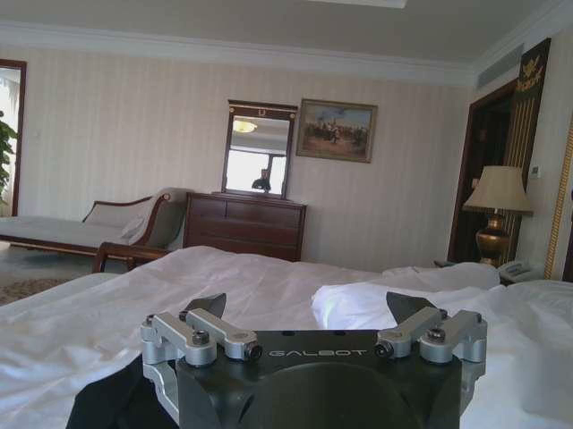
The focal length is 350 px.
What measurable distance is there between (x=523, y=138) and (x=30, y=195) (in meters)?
4.77

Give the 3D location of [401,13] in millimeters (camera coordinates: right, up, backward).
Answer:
(897, 1619, -2759)

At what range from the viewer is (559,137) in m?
2.20

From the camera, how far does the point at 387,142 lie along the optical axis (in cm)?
366.6

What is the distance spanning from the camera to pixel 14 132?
152.49 inches

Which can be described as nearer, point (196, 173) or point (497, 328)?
point (497, 328)

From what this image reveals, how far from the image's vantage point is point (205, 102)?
3735 millimetres

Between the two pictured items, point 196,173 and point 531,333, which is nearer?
point 531,333

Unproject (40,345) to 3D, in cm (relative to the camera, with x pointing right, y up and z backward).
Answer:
(-46.7, -24.0, -66.2)

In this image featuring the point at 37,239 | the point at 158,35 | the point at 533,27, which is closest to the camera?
the point at 533,27

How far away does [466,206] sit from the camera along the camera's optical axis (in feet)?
8.12

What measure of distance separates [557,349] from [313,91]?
3.58 meters

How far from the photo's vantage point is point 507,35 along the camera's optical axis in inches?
113.01

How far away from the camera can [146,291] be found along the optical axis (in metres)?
1.06

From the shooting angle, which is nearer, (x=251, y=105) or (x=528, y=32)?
(x=528, y=32)

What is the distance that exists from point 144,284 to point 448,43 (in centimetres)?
329.3

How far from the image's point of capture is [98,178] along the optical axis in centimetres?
384.1

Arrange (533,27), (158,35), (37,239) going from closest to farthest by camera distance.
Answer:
(533,27) < (37,239) < (158,35)

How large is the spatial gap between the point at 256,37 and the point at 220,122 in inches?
35.85

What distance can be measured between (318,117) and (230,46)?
1.18 meters

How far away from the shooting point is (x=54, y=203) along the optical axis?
3883 mm

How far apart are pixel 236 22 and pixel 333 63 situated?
3.447 ft

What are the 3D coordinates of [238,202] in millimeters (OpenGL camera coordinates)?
(-460, 155, -3320)
